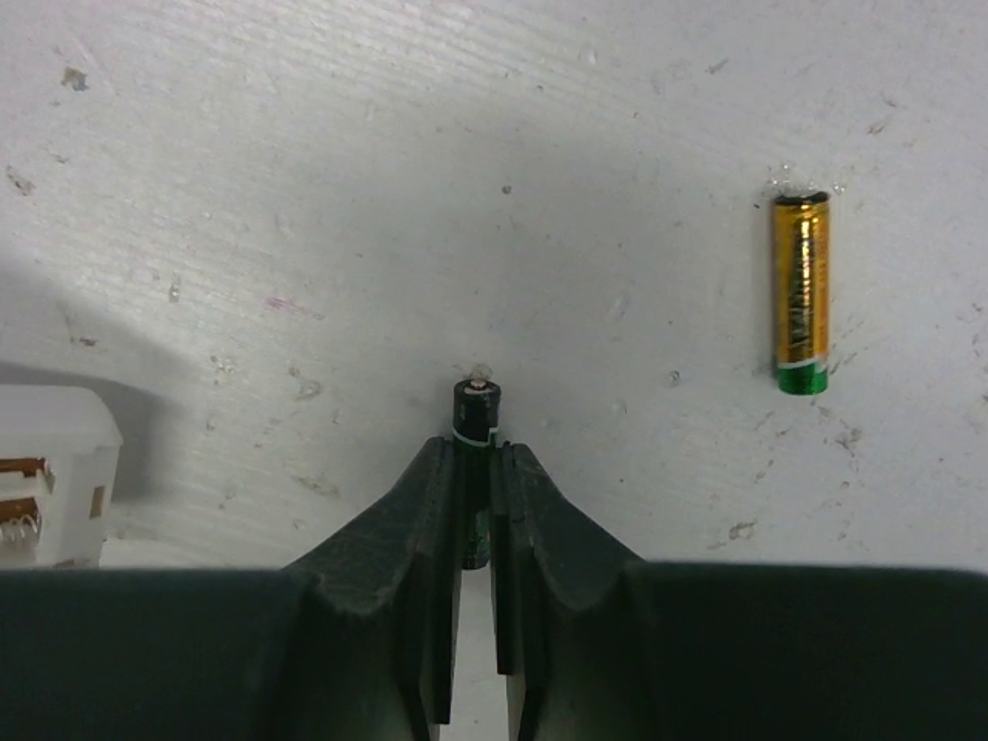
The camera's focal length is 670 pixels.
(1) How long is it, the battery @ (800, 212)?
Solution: 4.3 cm
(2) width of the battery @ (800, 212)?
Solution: 1.1 cm
